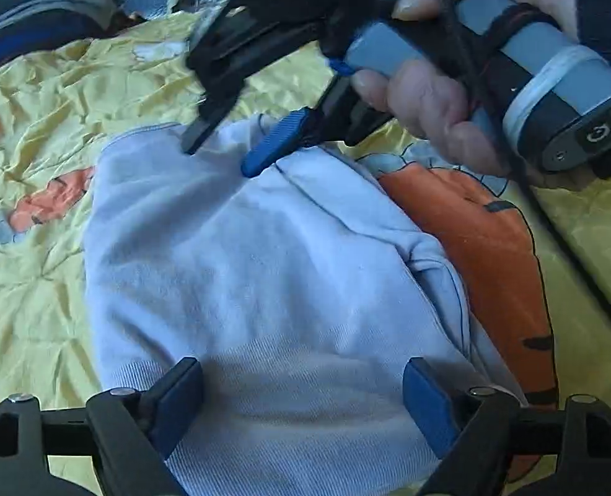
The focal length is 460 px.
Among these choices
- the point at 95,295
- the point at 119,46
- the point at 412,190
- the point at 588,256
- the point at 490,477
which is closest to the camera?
the point at 490,477

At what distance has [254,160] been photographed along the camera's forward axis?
0.829 ft

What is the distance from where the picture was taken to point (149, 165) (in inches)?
9.86

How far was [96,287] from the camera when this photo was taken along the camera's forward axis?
17.4 cm

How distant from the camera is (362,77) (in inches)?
7.49

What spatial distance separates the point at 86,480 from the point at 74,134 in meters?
0.302

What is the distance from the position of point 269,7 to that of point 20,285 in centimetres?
18.9

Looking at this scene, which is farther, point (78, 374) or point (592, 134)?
point (78, 374)

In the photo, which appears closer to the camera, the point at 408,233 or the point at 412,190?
the point at 408,233

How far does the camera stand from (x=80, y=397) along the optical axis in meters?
0.164

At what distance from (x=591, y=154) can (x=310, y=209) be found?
12.1 centimetres

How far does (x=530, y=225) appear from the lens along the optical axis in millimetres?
240

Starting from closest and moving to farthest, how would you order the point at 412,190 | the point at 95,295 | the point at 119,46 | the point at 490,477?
the point at 490,477, the point at 95,295, the point at 412,190, the point at 119,46

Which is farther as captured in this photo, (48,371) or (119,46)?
(119,46)

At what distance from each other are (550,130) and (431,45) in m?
0.061

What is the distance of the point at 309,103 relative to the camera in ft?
1.179

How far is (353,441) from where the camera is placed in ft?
0.406

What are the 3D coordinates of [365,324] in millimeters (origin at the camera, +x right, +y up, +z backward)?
(22, -28, -166)

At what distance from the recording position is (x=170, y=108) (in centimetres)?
36.5

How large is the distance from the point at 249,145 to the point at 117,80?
22.5cm

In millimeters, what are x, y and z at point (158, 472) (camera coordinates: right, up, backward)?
(-24, -37, -67)

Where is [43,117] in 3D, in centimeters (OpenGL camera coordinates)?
(-24.3, 12.3, -37.0)

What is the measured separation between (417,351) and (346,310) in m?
0.031
